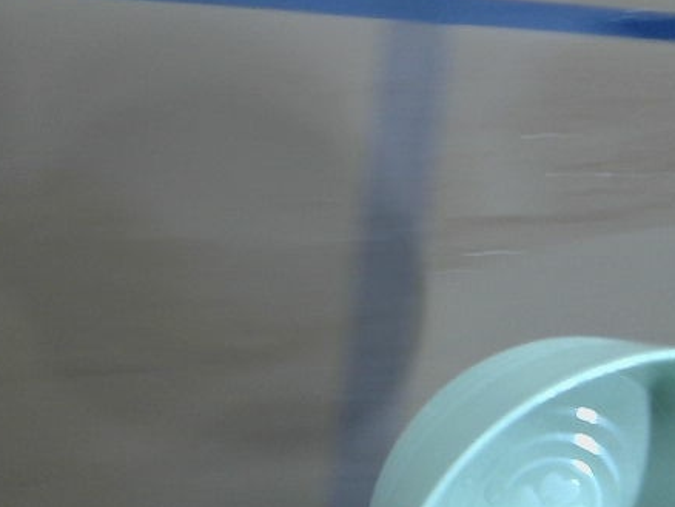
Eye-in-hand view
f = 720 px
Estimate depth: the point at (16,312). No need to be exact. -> 215 millimetres.
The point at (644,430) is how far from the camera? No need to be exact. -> 204 millimetres.
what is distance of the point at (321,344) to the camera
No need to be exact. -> 238 millimetres.
